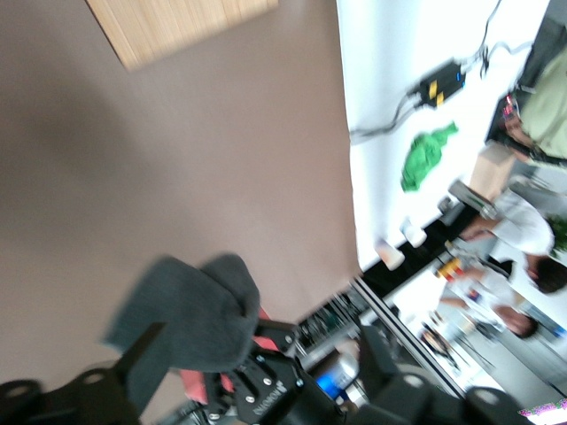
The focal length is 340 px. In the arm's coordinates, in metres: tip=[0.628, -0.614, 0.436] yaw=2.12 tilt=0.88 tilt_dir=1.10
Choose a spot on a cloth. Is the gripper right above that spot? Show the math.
Cloth: at (190, 323)
Spot straight below the gripper: (86, 54)
Gap right in the picture ≈ -0.025 m (measured parallel to the ground, though from here the point appears right of the landing spot)
Gap up in the picture ≈ -0.082 m
Picture right, in the arm's axes = (cos(yaw), sin(yaw)) = (cos(2.12), sin(2.12)) = (-0.522, 0.853)
Picture up, in the arm's axes = (-sin(yaw), cos(yaw)) = (-0.853, -0.522)
Move = gap right · picture right + gap up · picture up = -0.025 · (-0.522, 0.853) + (-0.082) · (-0.853, -0.522) = (0.083, 0.021) m
Goal = tip + move = (0.628, -0.614) + (0.083, 0.021) = (0.711, -0.593) m
Distance to move = √(0.083² + 0.021²) = 0.086 m
Lined up (within 0.02 m)? 0.086 ≥ 0.02, so no
